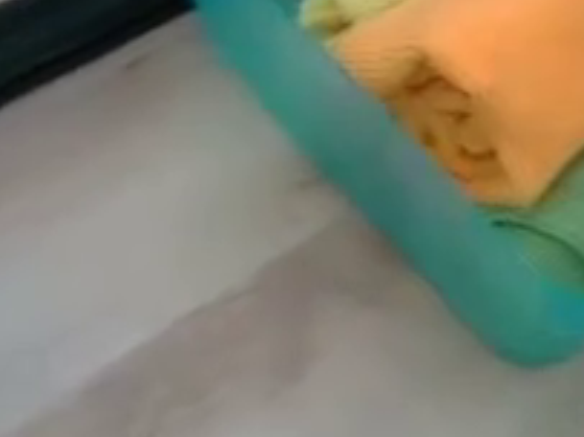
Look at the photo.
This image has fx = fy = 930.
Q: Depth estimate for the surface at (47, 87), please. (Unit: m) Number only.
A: 0.332
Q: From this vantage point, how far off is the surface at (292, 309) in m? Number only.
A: 0.291
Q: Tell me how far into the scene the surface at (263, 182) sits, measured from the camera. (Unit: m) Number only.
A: 0.314
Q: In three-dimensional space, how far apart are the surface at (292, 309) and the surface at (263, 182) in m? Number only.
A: 0.046
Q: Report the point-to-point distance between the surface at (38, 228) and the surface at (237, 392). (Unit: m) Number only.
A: 0.081
